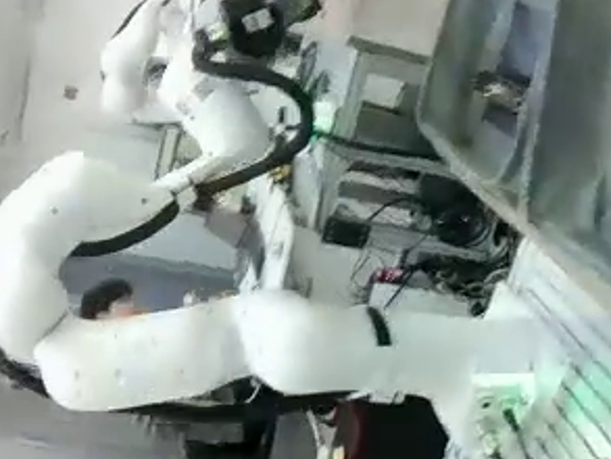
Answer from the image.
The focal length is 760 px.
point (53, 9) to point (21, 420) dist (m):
3.24
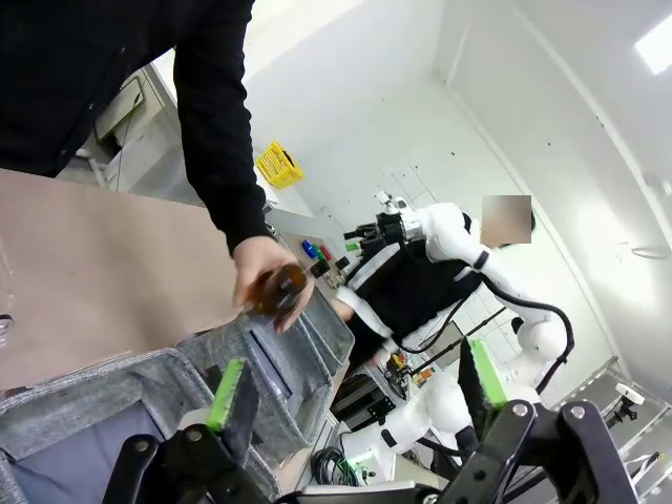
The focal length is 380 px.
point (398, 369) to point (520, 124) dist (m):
1.98
